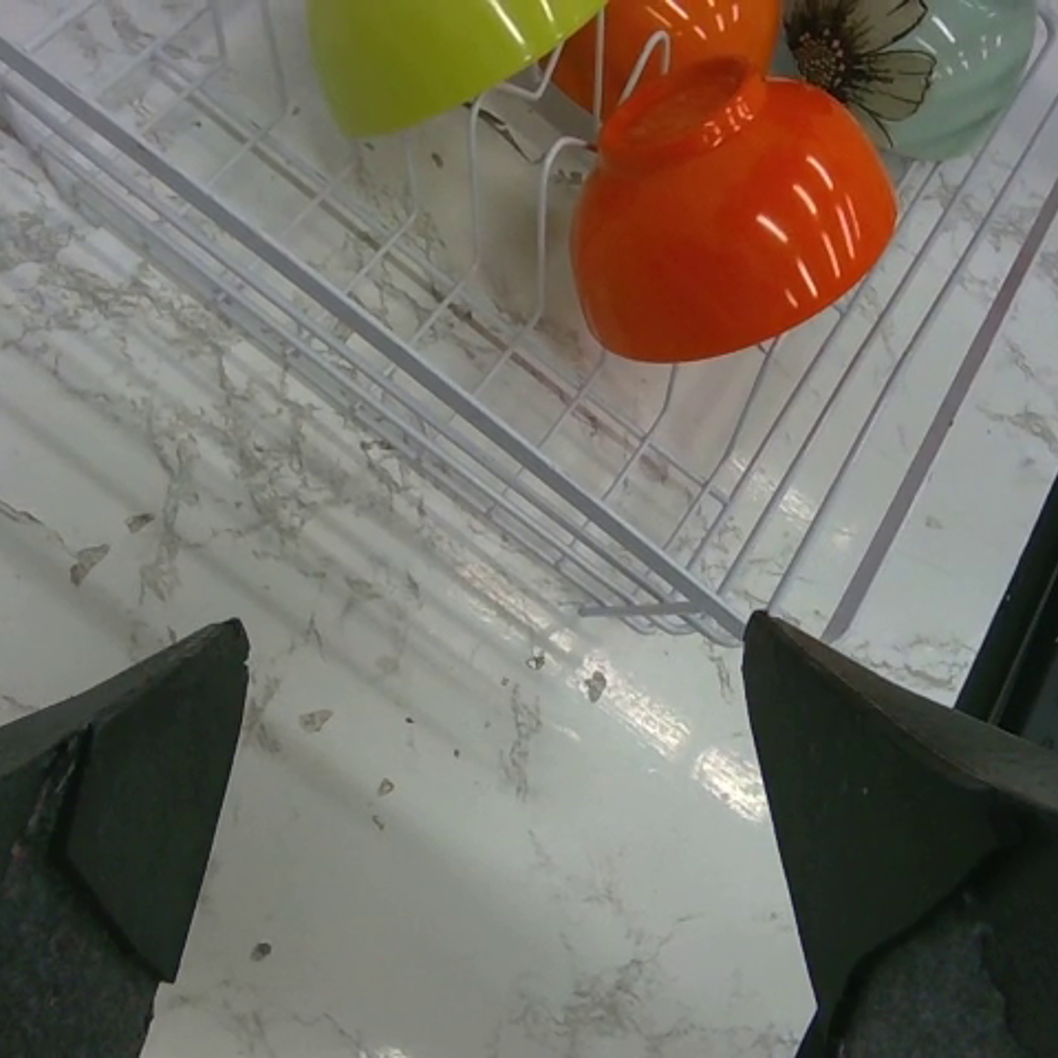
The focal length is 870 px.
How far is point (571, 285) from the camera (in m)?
0.36
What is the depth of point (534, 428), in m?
0.34
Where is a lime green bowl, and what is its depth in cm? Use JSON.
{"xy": [397, 60], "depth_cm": 25.6}
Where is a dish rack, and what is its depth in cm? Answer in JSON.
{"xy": [688, 497], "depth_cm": 35.5}
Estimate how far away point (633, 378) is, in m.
0.36
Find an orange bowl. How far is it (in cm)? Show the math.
Position in the image: (737, 208)
Opposite edges: (574, 255), (875, 154)
Span in the image = √((875 - 574)² + (255 - 154)²) = 317 px
Real span ≈ 9.7 cm
Depth = focal length × real span / span in the image = 870 × 9.7 / 317 = 26.6 cm
